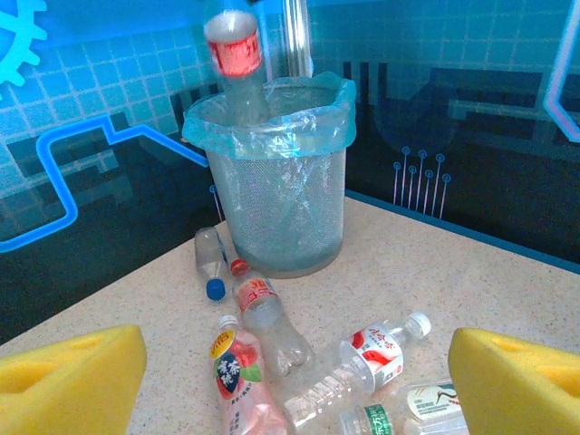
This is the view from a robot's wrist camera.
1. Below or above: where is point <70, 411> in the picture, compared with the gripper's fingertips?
In the picture, point <70, 411> is below the gripper's fingertips.
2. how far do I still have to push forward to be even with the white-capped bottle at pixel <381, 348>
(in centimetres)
About 23.6 centimetres, forward only.
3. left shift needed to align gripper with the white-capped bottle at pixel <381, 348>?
no
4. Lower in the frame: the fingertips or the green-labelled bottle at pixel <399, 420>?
The green-labelled bottle at pixel <399, 420> is lower in the frame.
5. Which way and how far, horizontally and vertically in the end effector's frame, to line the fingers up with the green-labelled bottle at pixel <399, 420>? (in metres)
To line the gripper up with the green-labelled bottle at pixel <399, 420> in its own frame, it should move 0.108 metres right and 0.275 metres down.
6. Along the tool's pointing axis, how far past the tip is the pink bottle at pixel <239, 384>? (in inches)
7.8 inches in the pointing direction.
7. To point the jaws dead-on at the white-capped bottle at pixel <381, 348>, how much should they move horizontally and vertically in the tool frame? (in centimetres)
The sideways and vertical offset from the gripper's axis to the white-capped bottle at pixel <381, 348> is 10.3 centimetres right and 25.6 centimetres down.
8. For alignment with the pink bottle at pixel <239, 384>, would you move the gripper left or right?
My answer: left.
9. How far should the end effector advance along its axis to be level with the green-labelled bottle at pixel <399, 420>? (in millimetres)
Around 159 millimetres to go.
